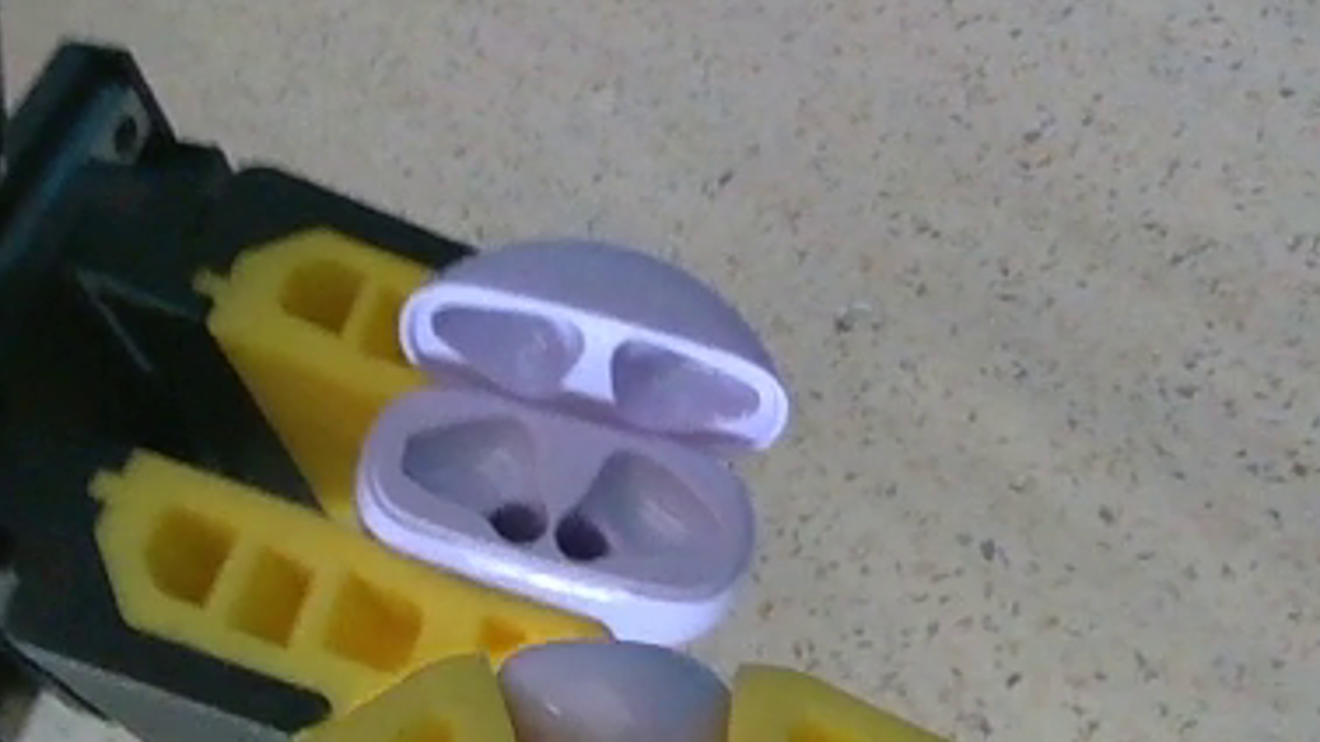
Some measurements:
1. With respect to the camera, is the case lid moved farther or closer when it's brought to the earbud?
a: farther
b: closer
b
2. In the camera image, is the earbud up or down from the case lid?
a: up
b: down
b
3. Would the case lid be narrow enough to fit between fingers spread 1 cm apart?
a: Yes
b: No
b
